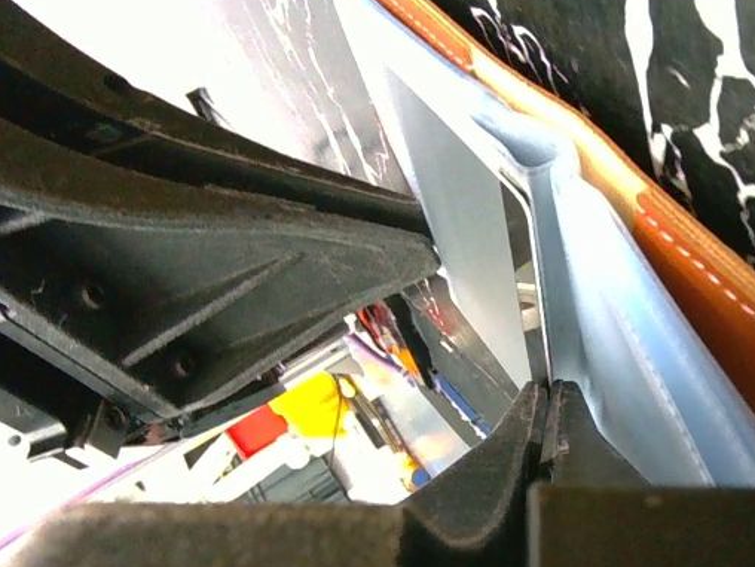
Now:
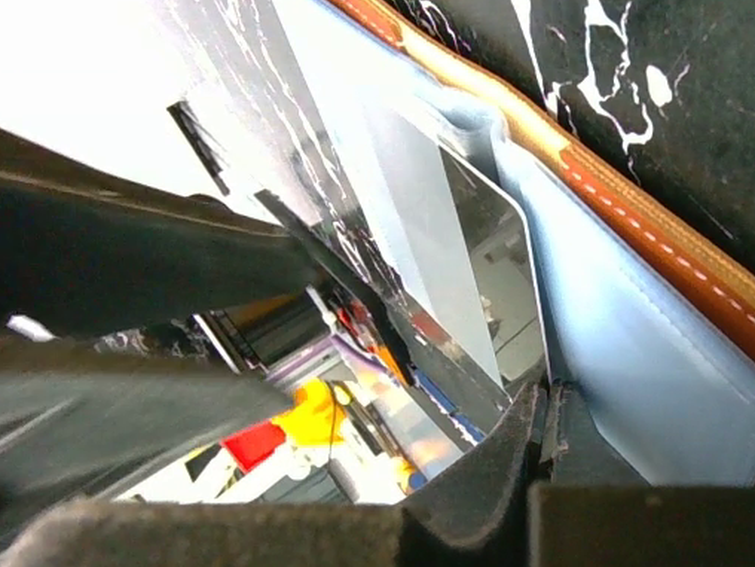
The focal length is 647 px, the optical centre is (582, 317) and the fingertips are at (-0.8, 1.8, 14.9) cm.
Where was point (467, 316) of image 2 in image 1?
[503, 328]
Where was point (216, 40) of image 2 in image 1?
[254, 36]
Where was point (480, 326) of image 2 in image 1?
[516, 338]
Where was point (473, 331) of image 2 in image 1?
[508, 342]
